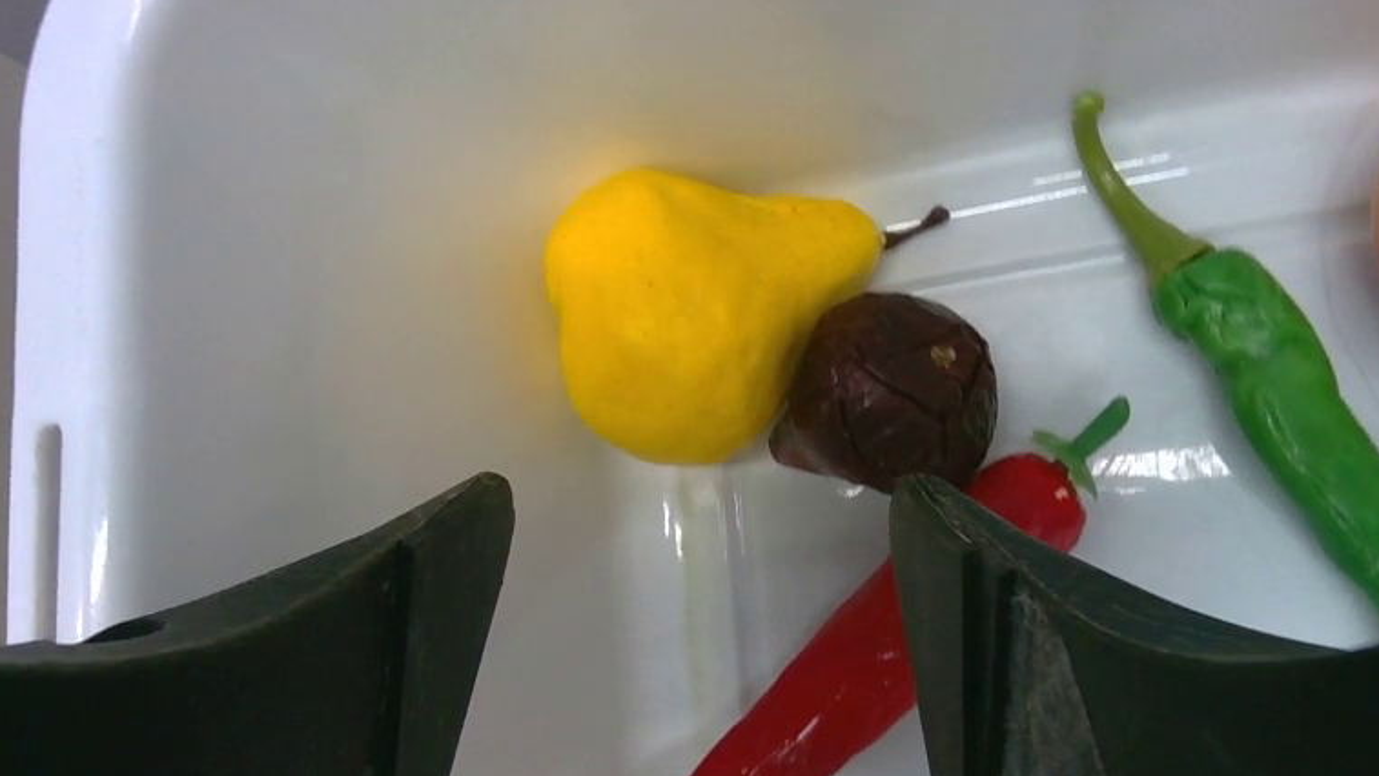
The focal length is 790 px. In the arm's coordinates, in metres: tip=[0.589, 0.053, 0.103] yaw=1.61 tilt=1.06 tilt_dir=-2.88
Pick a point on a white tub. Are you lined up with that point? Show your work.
White tub: pixel (297, 172)
Where the gripper would land, going straight down: (808, 494)
Offset right in the picture ≈ -0.063 m
Offset up in the picture ≈ 0.058 m
Picture right, in the arm's axes = (cos(yaw), sin(yaw)) = (cos(1.61), sin(1.61)) = (-0.039, 0.999)
Picture up, in the arm's axes = (-sin(yaw), cos(yaw)) = (-0.999, -0.039)
Move = offset right × picture right + offset up × picture up = -0.063 × (-0.039, 0.999) + 0.058 × (-0.999, -0.039) = (-0.055, -0.065) m
New position = tip + move = (0.589, 0.053) + (-0.055, -0.065) = (0.534, -0.012) m
Distance to move = √((-0.055)² + (-0.065)²) = 0.085 m
Lined up (within 0.02 m)? 0.085 ≥ 0.02, so no
